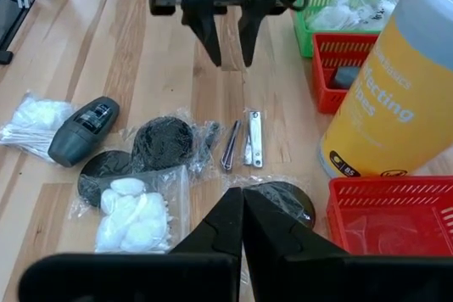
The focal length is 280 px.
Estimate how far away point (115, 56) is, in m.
0.452
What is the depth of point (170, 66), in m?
0.439
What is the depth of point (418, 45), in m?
0.178
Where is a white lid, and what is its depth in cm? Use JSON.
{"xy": [440, 21], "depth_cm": 16.3}
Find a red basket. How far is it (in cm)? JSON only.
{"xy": [340, 48], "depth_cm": 40.1}
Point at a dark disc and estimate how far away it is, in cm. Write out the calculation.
Pixel: (109, 165)
Edges: (81, 197), (123, 151)
Span in the image = √((123 - 81)² + (197 - 151)²) = 62 px
True span ≈ 7.4 cm
Depth = focal length × true span / span in the image = 280 × 7.4 / 62 = 33.4 cm
